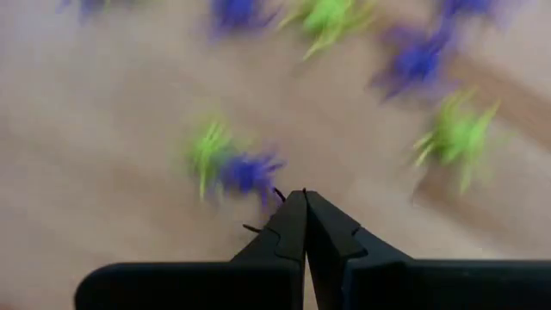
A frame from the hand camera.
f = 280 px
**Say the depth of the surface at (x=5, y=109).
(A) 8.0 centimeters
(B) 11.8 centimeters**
B

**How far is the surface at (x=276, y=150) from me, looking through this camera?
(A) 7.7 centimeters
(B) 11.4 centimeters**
B

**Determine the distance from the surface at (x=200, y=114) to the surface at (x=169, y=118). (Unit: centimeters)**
1.3 centimeters

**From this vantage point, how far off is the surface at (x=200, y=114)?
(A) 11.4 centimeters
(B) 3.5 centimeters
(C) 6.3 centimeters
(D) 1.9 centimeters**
A

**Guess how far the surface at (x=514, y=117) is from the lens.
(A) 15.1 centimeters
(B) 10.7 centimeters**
B

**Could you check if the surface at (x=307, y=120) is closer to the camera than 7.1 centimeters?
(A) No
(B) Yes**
A

